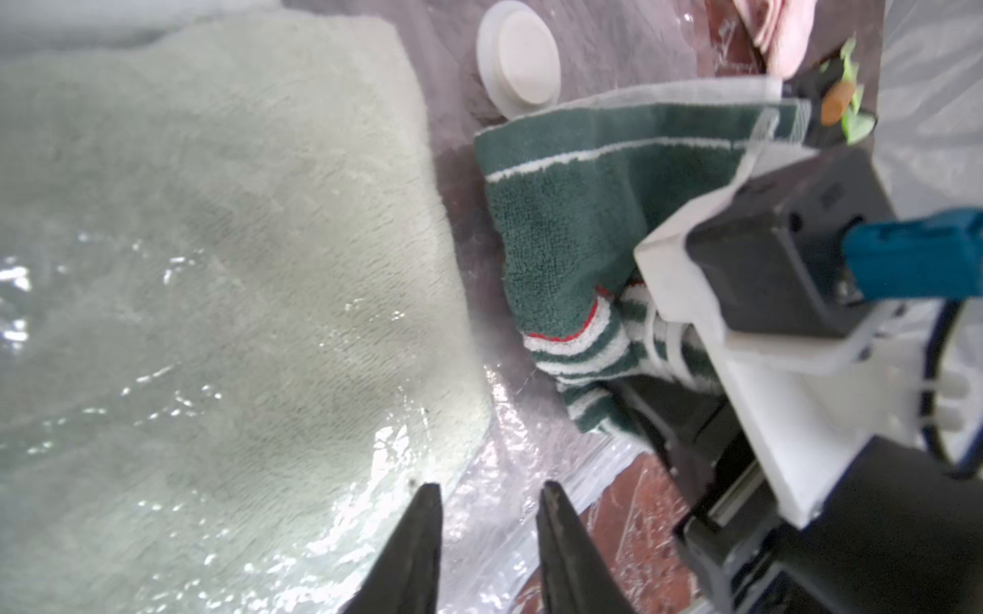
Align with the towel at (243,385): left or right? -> left
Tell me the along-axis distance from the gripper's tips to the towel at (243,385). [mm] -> 18
